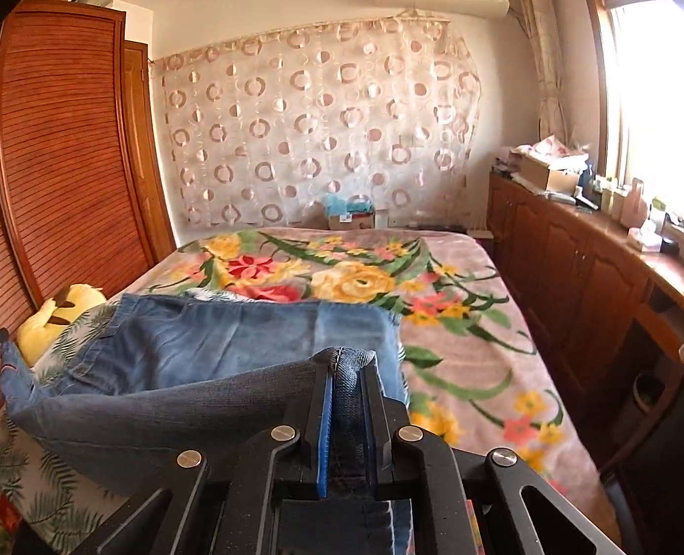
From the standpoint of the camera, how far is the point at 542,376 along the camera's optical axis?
23.63 inches

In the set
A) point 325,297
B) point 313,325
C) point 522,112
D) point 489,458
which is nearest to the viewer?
point 489,458

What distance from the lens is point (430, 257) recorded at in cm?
117.8

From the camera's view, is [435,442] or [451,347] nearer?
[435,442]

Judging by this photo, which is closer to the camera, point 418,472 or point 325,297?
point 418,472

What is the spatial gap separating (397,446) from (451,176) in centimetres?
207.1

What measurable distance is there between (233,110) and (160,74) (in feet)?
2.447

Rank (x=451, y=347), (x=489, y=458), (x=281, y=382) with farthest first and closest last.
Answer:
(x=451, y=347) > (x=281, y=382) > (x=489, y=458)

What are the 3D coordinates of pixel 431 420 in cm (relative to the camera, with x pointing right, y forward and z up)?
(18.1, 54.2, -28.6)

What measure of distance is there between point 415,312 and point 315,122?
150.0 centimetres

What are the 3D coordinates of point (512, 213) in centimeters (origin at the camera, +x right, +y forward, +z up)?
(102.7, 160.0, 39.9)

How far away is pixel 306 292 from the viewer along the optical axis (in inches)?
40.19

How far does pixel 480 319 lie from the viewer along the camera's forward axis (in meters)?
0.814

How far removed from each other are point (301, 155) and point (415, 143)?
751 millimetres

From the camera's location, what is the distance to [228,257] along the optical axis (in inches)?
49.64

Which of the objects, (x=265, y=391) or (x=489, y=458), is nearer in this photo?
(x=489, y=458)

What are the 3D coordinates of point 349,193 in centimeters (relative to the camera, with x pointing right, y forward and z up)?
(4.8, 201.2, 57.2)

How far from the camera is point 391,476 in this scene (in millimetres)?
61

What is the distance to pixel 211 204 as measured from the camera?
6.790 feet

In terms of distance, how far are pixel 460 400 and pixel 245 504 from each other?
63.7 cm

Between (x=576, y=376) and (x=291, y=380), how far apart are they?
134.3 cm

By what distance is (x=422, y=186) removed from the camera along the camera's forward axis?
192.3 centimetres

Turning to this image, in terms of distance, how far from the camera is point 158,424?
0.120 metres
